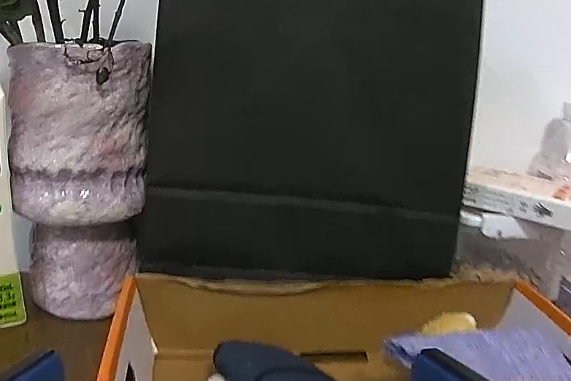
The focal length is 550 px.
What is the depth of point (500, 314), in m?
0.432
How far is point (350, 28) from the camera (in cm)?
38.4
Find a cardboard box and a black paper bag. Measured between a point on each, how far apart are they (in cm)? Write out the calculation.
Cardboard box: pixel (169, 324), depth ≈ 41.2 cm
Black paper bag: pixel (315, 76), depth ≈ 39.7 cm
Offset in the image plane ≈ 21.8 cm
Depth offset = 41.2 − 39.7 = 1.5 cm
Distance = √(offset in the image plane² + depth offset²) = √(21.8² + 1.5²) = 21.9 cm
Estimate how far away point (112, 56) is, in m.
0.402
